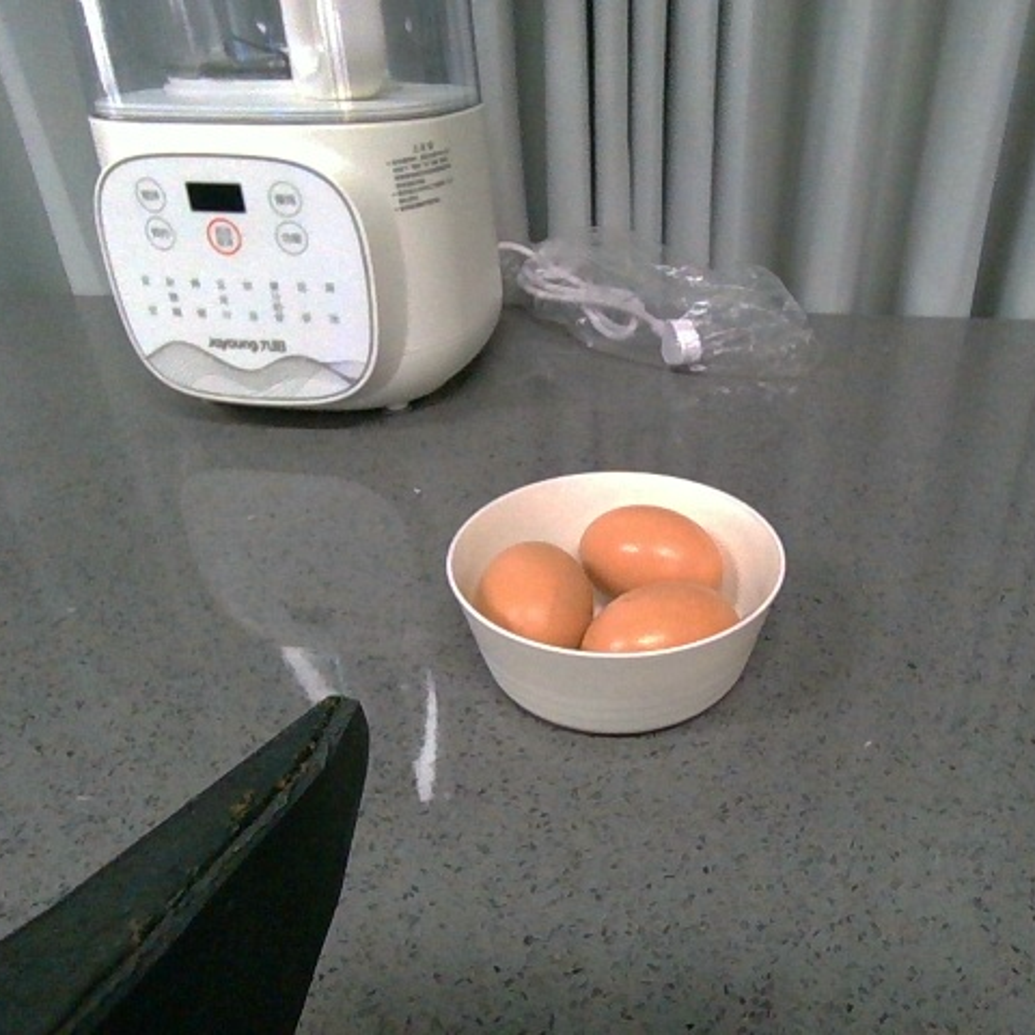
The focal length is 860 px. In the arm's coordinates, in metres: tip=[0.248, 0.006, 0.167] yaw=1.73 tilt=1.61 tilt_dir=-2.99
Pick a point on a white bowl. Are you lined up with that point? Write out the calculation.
White bowl: at (617, 680)
Going straight down, the gripper lands: below the image
Error right in the image: about -0.012 m
Error up in the image: about 0.131 m
Image right, in the arm's axes = (cos(yaw), sin(yaw)) = (cos(1.73), sin(1.73)) = (-0.159, 0.987)
Image up, in the arm's axes = (-sin(yaw), cos(yaw)) = (-0.987, -0.159)
Move = error right * image right + error up * image up = -0.012 * (-0.159, 0.987) + 0.131 * (-0.987, -0.159) = (-0.127, -0.033) m
Target = tip + move = (0.248, 0.006) + (-0.127, -0.033) = (0.121, -0.027) m
Length of the move = sqrt((-0.127)^2 + (-0.033)^2) = 0.131 m
Lined up (within 0.02 m)? 0.131 >= 0.02, so no
